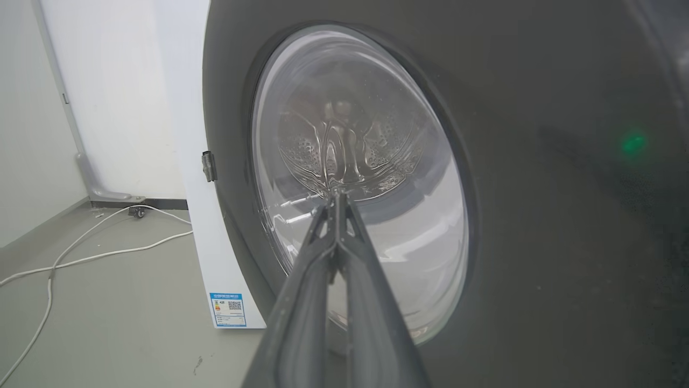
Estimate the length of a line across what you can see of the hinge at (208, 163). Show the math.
Real size ≈ 4.8 cm
Endpoints: (206, 151), (211, 181)
Apparent size = sqrt((211 - 206)^2 + (181 - 151)^2) = 30 px
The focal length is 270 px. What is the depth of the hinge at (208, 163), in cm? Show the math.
Depth = focal length * real size / apparent size = 270 * 4.8 / 30 = 43.2 cm
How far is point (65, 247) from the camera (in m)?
0.877
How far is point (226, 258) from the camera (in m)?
0.528
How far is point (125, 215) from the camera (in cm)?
108.5
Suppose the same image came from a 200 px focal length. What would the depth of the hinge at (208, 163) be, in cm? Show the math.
Depth = focal length * real size / apparent size = 200 * 4.8 / 30 = 32.0 cm
